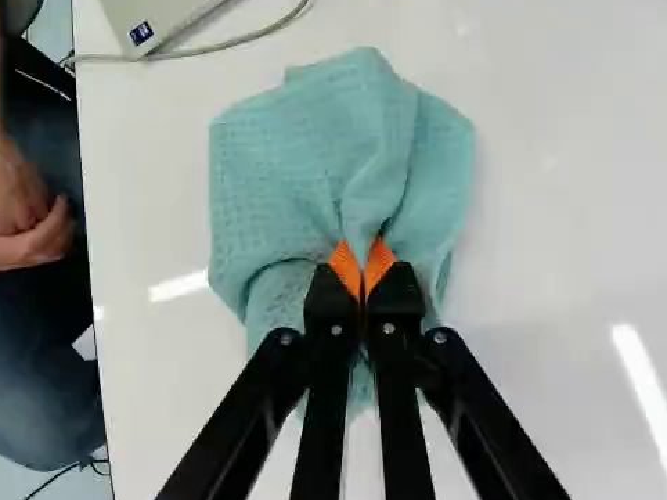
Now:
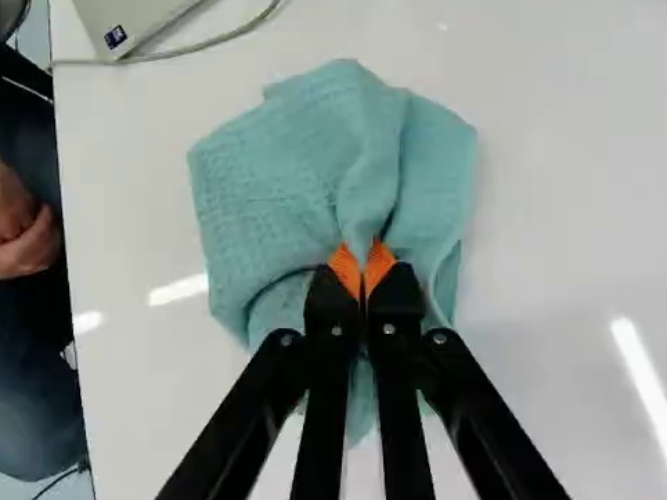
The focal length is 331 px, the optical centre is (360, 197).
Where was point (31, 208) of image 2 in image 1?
[46, 198]
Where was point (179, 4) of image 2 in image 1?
[205, 2]
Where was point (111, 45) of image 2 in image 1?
[137, 41]
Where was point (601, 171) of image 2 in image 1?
[637, 180]
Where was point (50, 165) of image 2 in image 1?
[65, 160]
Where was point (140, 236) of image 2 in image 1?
[165, 234]
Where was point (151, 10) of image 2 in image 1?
[178, 7]
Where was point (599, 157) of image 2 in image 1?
[635, 166]
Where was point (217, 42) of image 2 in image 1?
[245, 40]
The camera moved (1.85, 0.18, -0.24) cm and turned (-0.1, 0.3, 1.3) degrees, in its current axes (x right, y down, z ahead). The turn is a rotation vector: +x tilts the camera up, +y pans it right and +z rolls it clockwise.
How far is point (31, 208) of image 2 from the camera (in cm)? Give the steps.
Match in image 1: (46, 198)
Lens distortion: too large to triangulate
Estimated depth ≈ 43.5 cm
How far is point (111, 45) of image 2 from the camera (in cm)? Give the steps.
Match in image 1: (137, 41)
Lens distortion: small
With the camera's turn undone = (137, 41) rotated by (0.1, -0.3, -1.3) degrees = (131, 45)
Disparity in x = 131 − 111 = 20 px
Pixels from centre = 131 − 360 = -229 px
Depth = (focal length × move right − pixels from centre × move ahead) ÷ disparity = (331 × 1.85 − (-229) × (-0.24)) ÷ 20 = (612.35 − 54.96) ÷ 20 = 557.39 ÷ 20 = 27.9 cm
